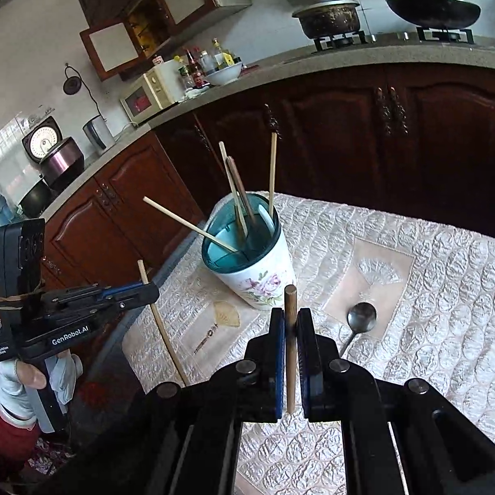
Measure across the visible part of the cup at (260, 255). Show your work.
Actual span ≈ 15.8 cm
Edge pixels: (213, 217), (294, 283)
Span in pixels = √((294 − 213)² + (283 − 217)²) = 104 px
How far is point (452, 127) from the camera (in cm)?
52.7
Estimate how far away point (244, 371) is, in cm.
7.5
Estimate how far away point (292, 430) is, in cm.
24.7
